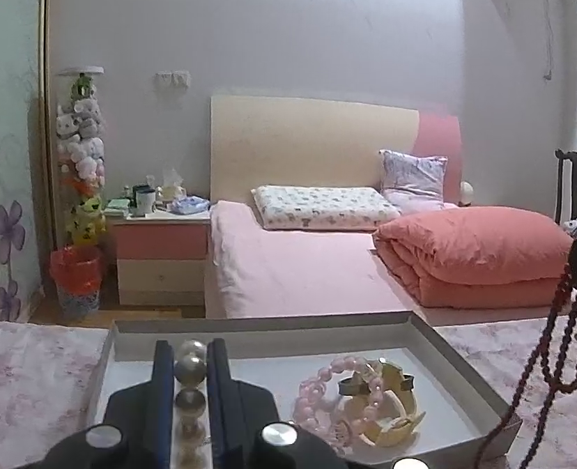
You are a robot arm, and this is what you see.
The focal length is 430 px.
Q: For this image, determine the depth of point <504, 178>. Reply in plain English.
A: Close to 2.60 m.
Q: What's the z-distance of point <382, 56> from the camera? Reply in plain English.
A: It's roughly 2.24 m from the lens.
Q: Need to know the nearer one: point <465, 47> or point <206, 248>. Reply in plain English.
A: It's point <206, 248>.
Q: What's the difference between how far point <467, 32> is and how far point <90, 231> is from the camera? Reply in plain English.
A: Point <467, 32> sits 0.40 m further back.
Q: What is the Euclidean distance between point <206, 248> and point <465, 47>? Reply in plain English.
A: Around 1.98 m.
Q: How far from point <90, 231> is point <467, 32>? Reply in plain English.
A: Roughly 2.49 m in a straight line.
